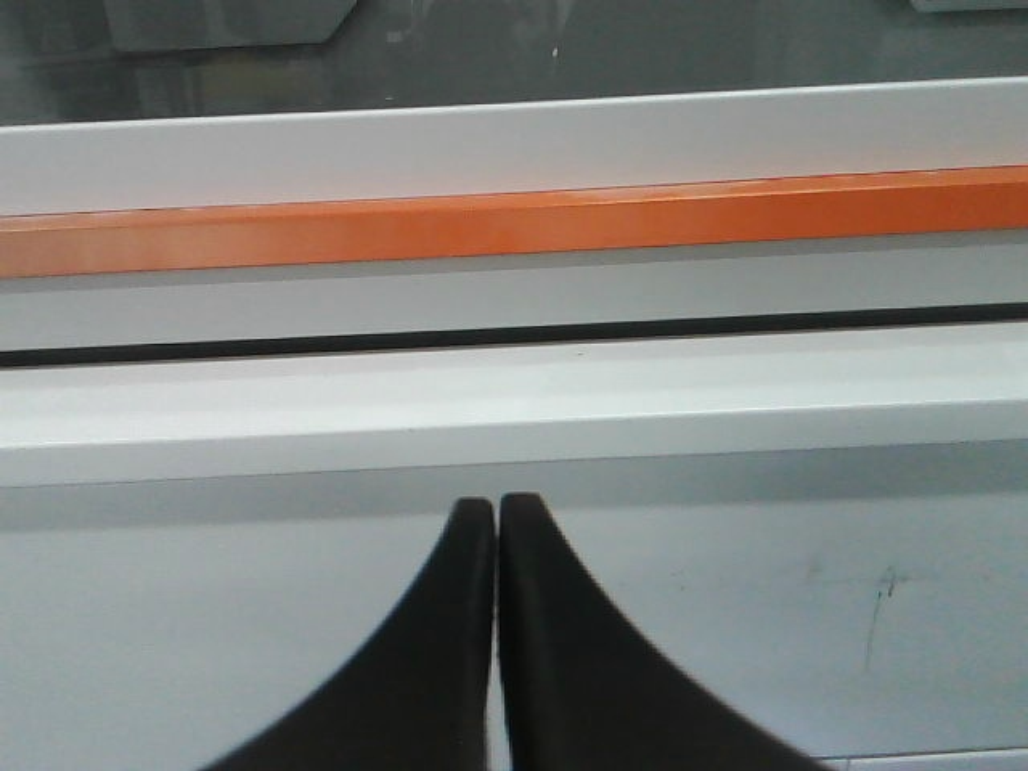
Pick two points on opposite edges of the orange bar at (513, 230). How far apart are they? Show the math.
Actual span: about 2.4 cm
Edge pixels: (512, 194), (515, 252)
Span in pixels = sqrt((515 - 512)^2 + (252 - 194)^2) = 58 px
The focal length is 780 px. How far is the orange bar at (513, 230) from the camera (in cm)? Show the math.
Distance = focal length * actual span / span in pixels = 780 * 2.4 / 58 = 32.3 cm
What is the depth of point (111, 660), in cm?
36.7
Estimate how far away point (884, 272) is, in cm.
35.2
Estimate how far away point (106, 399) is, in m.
0.337
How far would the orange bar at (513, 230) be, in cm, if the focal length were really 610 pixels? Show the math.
Distance = focal length * actual span / span in pixels = 610 * 2.4 / 58 = 25.2 cm
